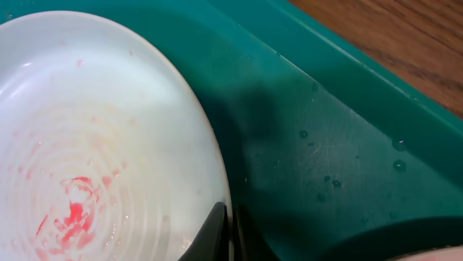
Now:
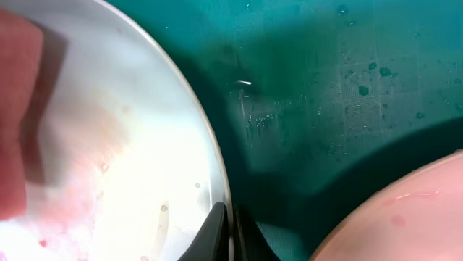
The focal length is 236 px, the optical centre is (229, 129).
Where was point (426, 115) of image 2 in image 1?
[369, 220]
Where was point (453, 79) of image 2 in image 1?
[385, 193]
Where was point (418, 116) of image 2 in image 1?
[363, 220]
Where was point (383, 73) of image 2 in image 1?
[335, 184]
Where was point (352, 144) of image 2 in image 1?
[314, 240]
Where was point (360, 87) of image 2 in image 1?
[318, 194]
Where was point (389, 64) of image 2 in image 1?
[339, 178]
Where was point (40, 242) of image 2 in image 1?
out of view
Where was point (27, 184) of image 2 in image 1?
out of view
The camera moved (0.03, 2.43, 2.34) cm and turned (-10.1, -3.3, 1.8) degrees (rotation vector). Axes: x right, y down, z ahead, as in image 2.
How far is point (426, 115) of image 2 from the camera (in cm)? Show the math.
In image 1: (369, 220)
Lens distortion: small
Without the rotation = (369, 220) rotated by (10.1, 3.3, -1.8) degrees = (383, 173)
Parallax in y = 173 - 115 = 58 px
Pixels from centre = 173 - 129 = 44 px
Depth = (focal length * move down - pixels from centre * move ahead) / parallax = (236 * 2.43 - 44 * 2.34) / 58 = (573.48 - 102.96) / 58 = 470.52 / 58 = 8.1 cm
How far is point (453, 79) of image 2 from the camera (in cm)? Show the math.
In image 1: (385, 193)
Lens distortion: small
Without the rotation = (385, 193) rotated by (10.1, 3.3, -1.8) degrees = (401, 146)
Parallax in y = 146 - 79 = 67 px
Pixels from centre = 146 - 129 = 17 px
Depth = (focal length * move down - pixels from centre * move ahead) / parallax = (236 * 2.43 - 17 * 2.34) / 67 = (573.48 - 39.78) / 67 = 533.7 / 67 = 8.0 cm
